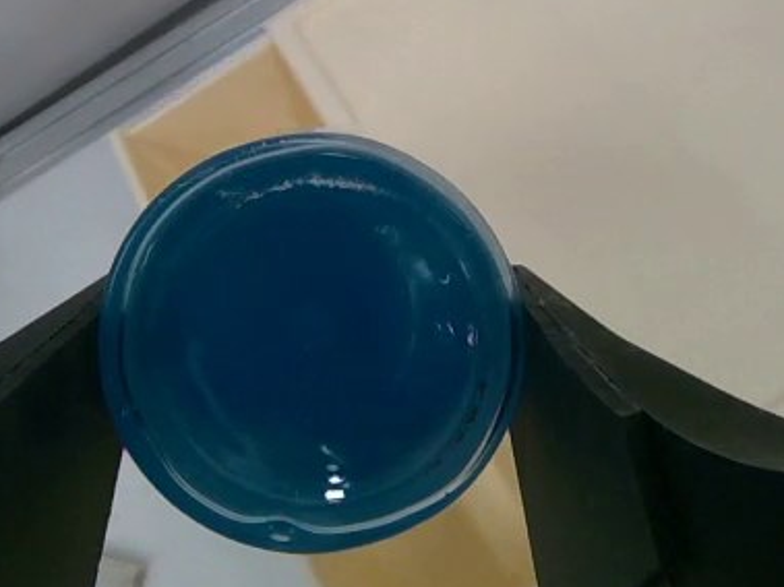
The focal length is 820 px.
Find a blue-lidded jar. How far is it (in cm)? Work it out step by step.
Location: (315, 356)
Edge pixels: (297, 134), (325, 551)
Apparent size = √((325 − 297)² + (551 − 134)²) = 418 px
True size ≈ 6.2 cm
Depth = focal length × true size / apparent size = 820 × 6.2 / 418 = 12.2 cm
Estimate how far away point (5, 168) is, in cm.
70.5
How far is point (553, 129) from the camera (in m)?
0.270
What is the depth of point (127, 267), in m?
0.120
